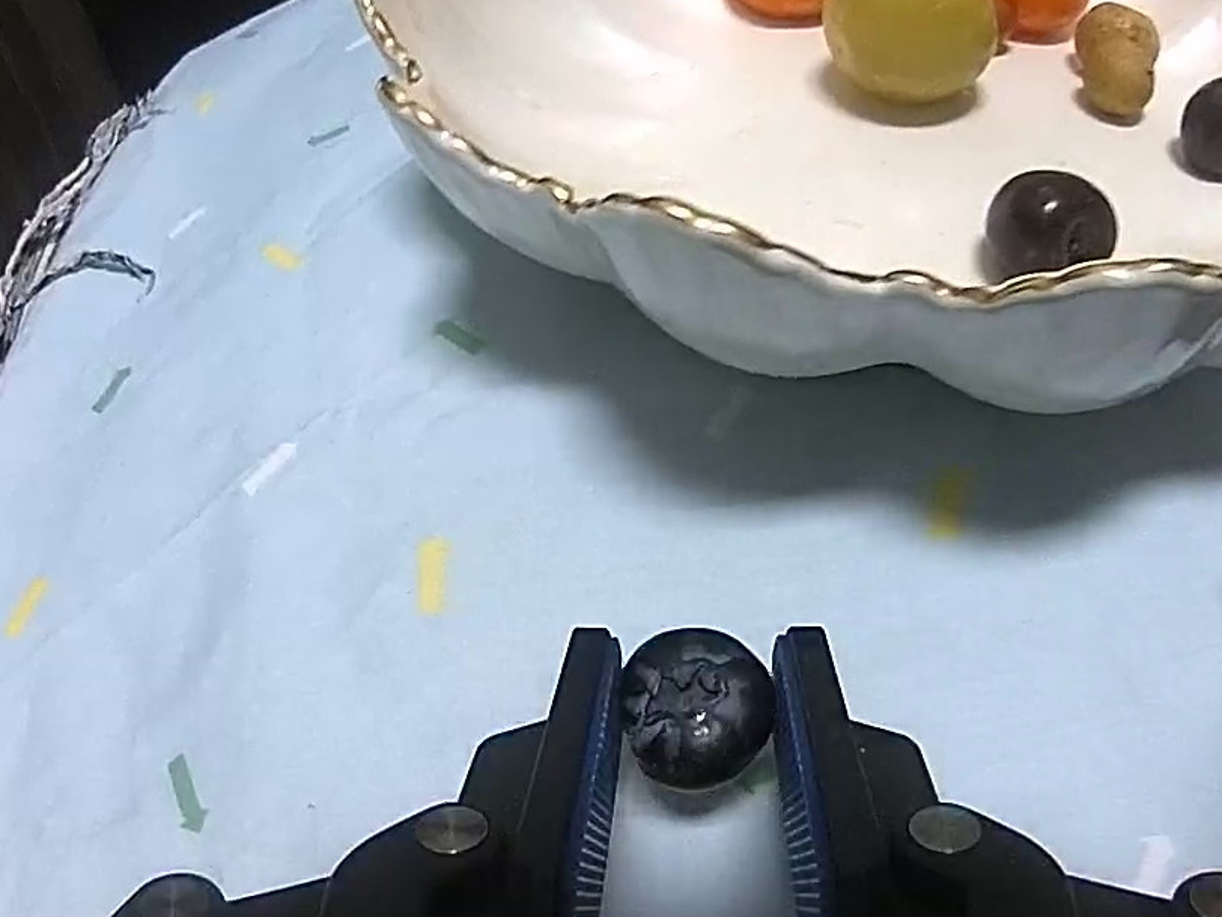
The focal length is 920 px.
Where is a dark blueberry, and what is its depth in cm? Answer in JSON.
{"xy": [693, 690], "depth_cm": 12.6}
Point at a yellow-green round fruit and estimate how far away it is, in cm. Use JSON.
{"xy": [911, 18], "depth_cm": 21.4}
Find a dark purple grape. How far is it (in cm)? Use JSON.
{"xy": [1052, 222], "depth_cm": 17.8}
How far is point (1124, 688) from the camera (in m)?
0.138
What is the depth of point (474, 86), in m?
0.208
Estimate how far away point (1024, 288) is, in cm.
11.1
